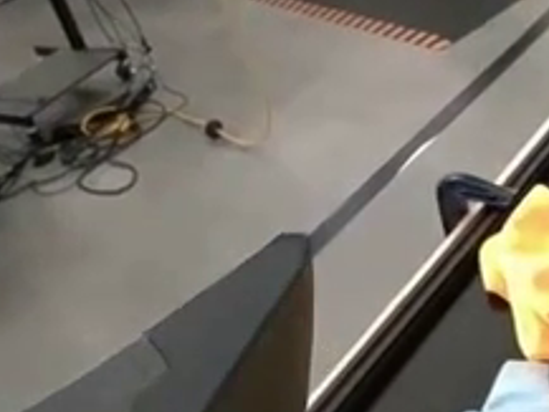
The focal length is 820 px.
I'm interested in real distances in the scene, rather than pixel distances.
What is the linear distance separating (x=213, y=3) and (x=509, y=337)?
3.61 metres

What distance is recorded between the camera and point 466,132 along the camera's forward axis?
2474 mm

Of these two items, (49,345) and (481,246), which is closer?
(481,246)

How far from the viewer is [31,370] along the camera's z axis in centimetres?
225.6

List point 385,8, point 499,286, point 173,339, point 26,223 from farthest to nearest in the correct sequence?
point 385,8
point 26,223
point 499,286
point 173,339

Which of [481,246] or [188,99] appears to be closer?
[481,246]

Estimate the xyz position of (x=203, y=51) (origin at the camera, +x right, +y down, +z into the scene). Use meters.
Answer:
(-0.304, -0.682, 3.618)

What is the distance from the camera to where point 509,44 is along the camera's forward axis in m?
2.83

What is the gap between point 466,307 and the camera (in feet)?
2.23

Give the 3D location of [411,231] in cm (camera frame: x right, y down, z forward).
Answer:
(36.8, 6.5, 218.0)

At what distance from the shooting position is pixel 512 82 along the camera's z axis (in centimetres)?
262.1

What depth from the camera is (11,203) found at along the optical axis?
3.04m

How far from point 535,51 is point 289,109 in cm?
89.1

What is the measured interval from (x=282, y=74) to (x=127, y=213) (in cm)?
86.6

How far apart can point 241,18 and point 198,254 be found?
1.70 m

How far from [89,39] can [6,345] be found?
6.302 feet

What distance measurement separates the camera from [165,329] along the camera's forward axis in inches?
3.11

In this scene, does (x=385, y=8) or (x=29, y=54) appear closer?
(x=385, y=8)

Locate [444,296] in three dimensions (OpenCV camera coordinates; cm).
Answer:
(14.5, 7.6, 69.3)

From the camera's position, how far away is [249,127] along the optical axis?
2.94 m

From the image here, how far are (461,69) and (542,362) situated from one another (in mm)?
2319

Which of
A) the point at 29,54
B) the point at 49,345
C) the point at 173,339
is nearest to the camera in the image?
the point at 173,339

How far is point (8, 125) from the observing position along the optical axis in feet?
11.31
